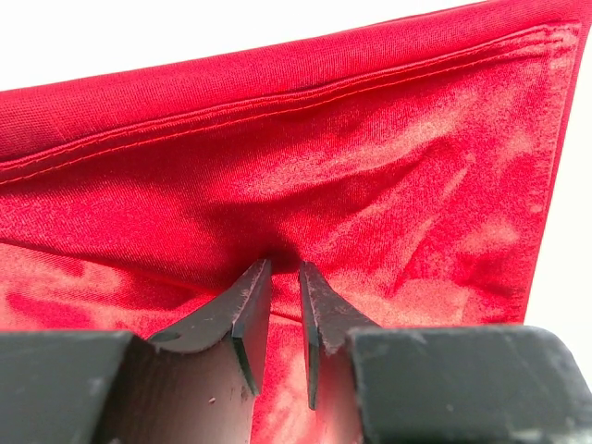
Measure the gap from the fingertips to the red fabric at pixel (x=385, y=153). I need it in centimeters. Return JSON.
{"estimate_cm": 6.0}
